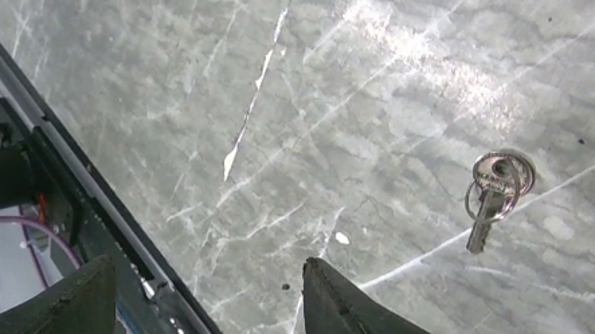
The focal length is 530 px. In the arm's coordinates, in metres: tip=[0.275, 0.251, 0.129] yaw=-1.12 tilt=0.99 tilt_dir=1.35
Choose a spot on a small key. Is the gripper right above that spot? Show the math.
Small key: pixel (493, 199)
Where the gripper would land: (431, 189)
Gap right in the image ≈ 0.025 m
Gap up in the image ≈ 0.002 m
Image right, in the arm's axes = (cos(yaw), sin(yaw)) = (cos(-1.12), sin(-1.12)) = (0.436, -0.900)
Image up, in the arm's axes = (-sin(yaw), cos(yaw)) = (0.900, 0.436)
Move = gap right × image right + gap up × image up = 0.025 × (0.436, -0.900) + 0.002 × (0.900, 0.436) = (0.013, -0.022) m
New position = tip + move = (0.275, 0.251) + (0.013, -0.022) = (0.288, 0.229) m
Length of the move = √(0.013² + (-0.022)²) = 0.026 m
Lined up (within 0.02 m)? 0.026 ≥ 0.02, so no
